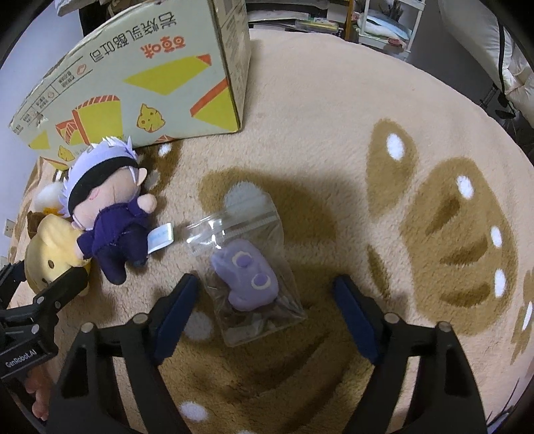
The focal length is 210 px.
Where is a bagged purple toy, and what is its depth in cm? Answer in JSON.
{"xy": [245, 277], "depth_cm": 10.7}
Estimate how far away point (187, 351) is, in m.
0.105
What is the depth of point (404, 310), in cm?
10.0
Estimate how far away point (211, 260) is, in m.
0.116
